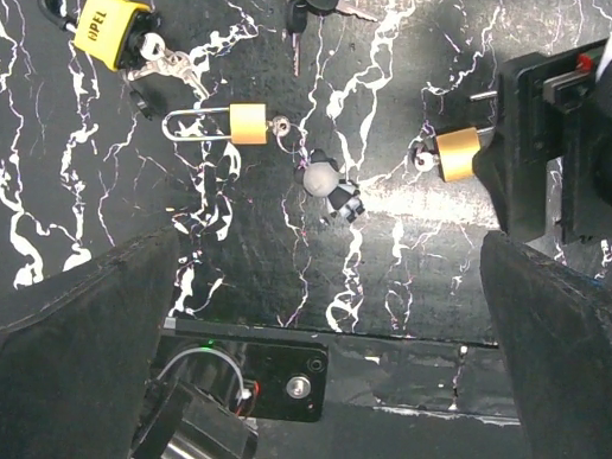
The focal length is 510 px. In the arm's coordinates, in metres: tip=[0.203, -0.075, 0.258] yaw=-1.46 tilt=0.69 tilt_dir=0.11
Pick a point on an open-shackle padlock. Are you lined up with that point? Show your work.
Open-shackle padlock: pixel (250, 126)
Going straight down, the gripper lands at: (328, 141)
Gap right in the picture ≈ -0.057 m
Gap up in the picture ≈ 0.013 m
Picture right, in the arm's axes = (cos(yaw), sin(yaw)) = (cos(-1.46), sin(-1.46)) = (0.111, -0.994)
Picture up, in the arm's axes = (-sin(yaw), cos(yaw)) = (0.994, 0.111)
Move = gap right · picture right + gap up · picture up = -0.057 · (0.111, -0.994) + 0.013 · (0.994, 0.111) = (0.007, 0.058) m
Target = tip + move = (0.203, -0.075) + (0.007, 0.058) = (0.210, -0.017) m
Length of the move = √(0.007² + 0.058²) = 0.058 m
Lined up (within 0.02 m)? 0.058 ≥ 0.02, so no
